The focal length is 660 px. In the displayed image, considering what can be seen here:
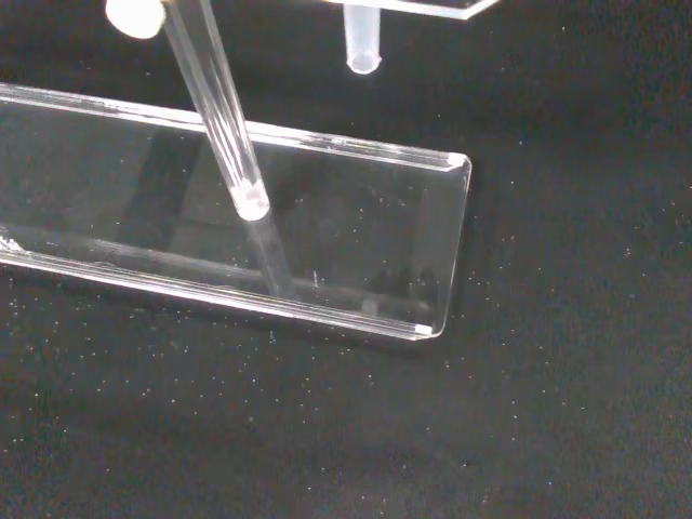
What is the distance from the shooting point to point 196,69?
21.9cm

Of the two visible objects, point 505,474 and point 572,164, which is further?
point 572,164

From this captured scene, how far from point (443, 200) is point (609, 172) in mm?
82

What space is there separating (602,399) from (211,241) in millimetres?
187

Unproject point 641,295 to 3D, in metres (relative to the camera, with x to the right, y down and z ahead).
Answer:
(0.130, 0.016, 0.296)

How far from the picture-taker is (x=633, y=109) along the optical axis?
0.339 m

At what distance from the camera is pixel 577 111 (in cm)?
34.0

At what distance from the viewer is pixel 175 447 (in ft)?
0.901

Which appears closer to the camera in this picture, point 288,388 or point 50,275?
point 288,388

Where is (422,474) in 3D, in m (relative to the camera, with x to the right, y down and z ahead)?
(0.029, 0.086, 0.267)

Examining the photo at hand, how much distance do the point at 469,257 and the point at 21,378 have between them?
206mm

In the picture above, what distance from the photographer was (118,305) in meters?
0.303

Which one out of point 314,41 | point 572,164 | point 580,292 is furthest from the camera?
point 314,41

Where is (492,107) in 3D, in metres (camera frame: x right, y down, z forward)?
(0.074, -0.080, 0.344)

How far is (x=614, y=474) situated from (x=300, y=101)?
23.0 cm

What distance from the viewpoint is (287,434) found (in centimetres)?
27.5

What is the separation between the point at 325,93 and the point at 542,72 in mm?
115

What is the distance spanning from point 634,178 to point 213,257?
20.5 centimetres

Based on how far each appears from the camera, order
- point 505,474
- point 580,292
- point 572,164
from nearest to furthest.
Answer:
point 505,474
point 580,292
point 572,164

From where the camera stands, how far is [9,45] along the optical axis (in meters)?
0.374

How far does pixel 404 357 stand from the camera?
0.287m

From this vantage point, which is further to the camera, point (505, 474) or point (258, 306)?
point (258, 306)

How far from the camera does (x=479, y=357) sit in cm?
28.6
